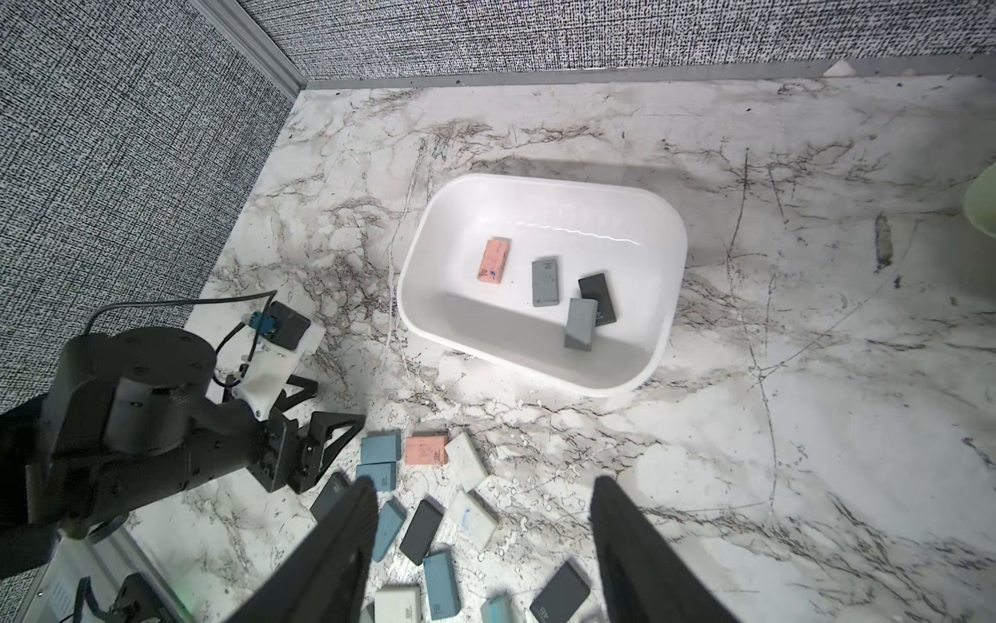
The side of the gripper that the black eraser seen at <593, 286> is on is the right.
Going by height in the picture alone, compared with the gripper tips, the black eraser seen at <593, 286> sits higher.
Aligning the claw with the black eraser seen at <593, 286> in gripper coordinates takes 0.101 m to the right and 0.050 m down.
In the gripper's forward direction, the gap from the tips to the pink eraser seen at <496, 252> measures 0.307 m.
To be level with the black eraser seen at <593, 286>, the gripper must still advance 0.245 m.
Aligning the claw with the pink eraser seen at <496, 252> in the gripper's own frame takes 0.009 m to the right and 0.039 m down.
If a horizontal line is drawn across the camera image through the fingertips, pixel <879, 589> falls below it.
